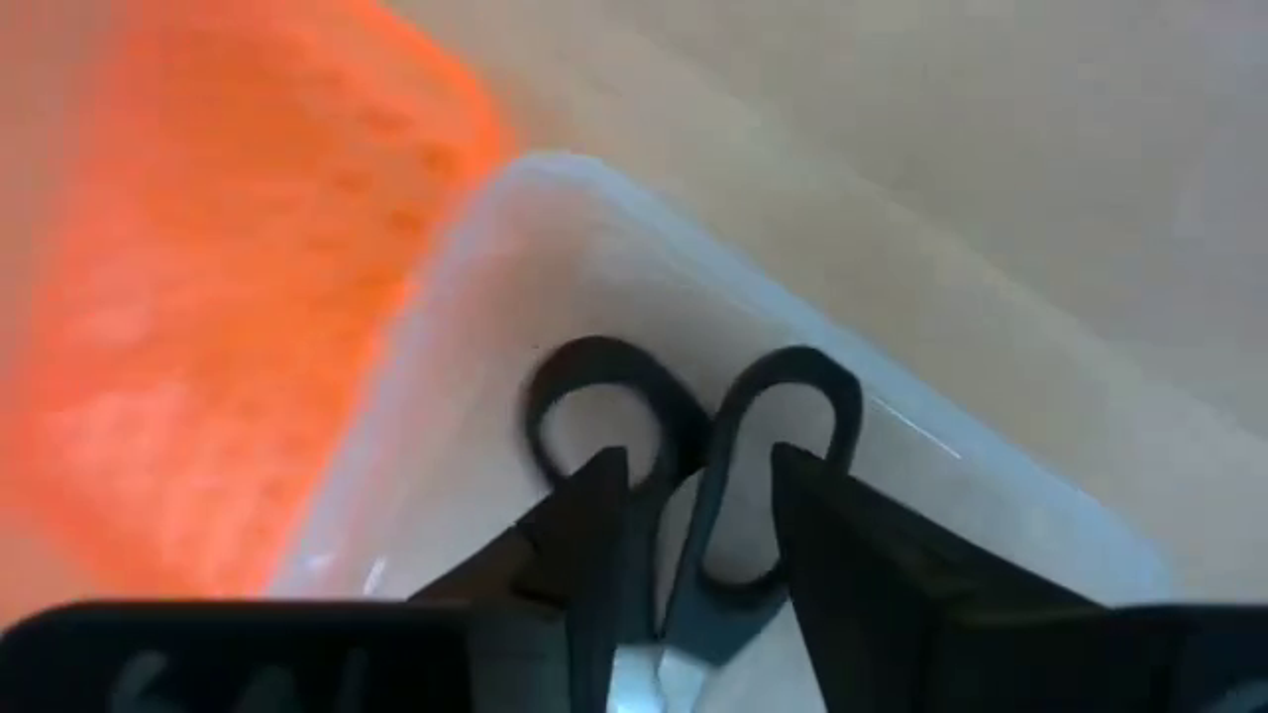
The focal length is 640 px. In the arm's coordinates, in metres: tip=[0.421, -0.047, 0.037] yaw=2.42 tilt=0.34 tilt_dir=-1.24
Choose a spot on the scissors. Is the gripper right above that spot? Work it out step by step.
Scissors: at (694, 466)
Going straight down, the gripper lands at: (722, 428)
Offset right in the picture ≈ -0.006 m
Offset up in the picture ≈ -0.009 m
Picture right, in the arm's axes = (cos(yaw), sin(yaw)) = (cos(2.42), sin(2.42)) = (-0.751, 0.661)
Picture up, in the arm's axes = (-sin(yaw), cos(yaw)) = (-0.661, -0.751)
Move = offset right × picture right + offset up × picture up = -0.006 × (-0.751, 0.661) + (-0.009) × (-0.661, -0.751) = (0.010, 0.003) m
New position = tip + move = (0.421, -0.047) + (0.010, 0.003) = (0.431, -0.044) m
Length of the move = √(0.010² + 0.003²) = 0.010 m
Lined up (within 0.02 m)? 0.010 < 0.02, so yes
